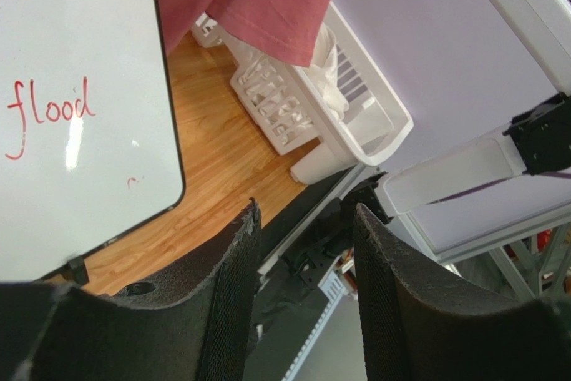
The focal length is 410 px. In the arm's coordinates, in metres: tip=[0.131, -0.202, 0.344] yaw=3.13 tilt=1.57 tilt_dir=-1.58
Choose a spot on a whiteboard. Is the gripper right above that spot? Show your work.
Whiteboard: at (43, 158)
Spot straight below the gripper: (39, 368)
Offset right in the image: about -0.077 m
Offset up in the image: about 0.136 m
Image right, in the arm's axes = (cos(yaw), sin(yaw)) = (cos(3.13), sin(3.13)) = (-1.000, 0.012)
Image up, in the arm's axes = (-sin(yaw), cos(yaw)) = (-0.012, -1.000)
Move = offset right * image right + offset up * image up = -0.077 * (-1.000, 0.012) + 0.136 * (-0.012, -1.000) = (0.075, -0.137) m
Goal = tip + move = (0.131, -0.202) + (0.075, -0.137) = (0.206, -0.339) m
Distance to move = sqrt(0.075^2 + (-0.137)^2) = 0.156 m
Lined up (within 0.02 m)? 0.156 >= 0.02, so no
